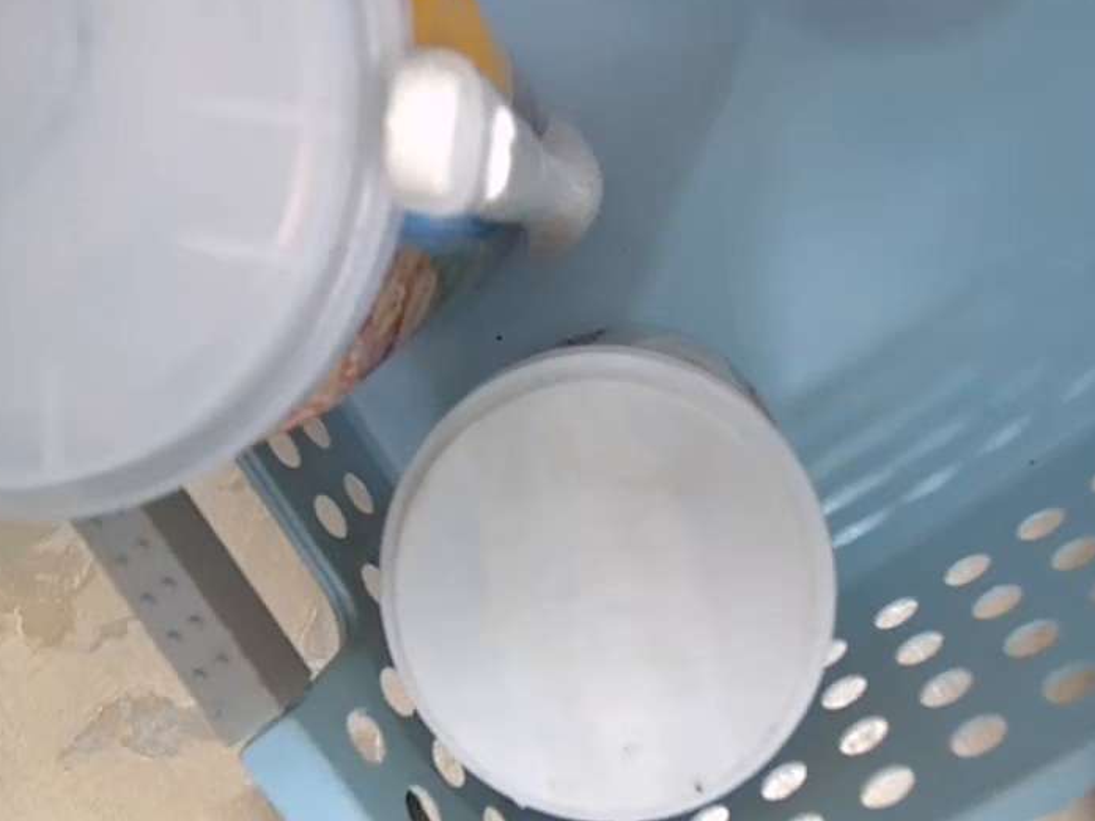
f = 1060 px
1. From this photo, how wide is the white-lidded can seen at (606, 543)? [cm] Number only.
6.5
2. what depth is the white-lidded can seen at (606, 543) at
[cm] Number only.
14.8
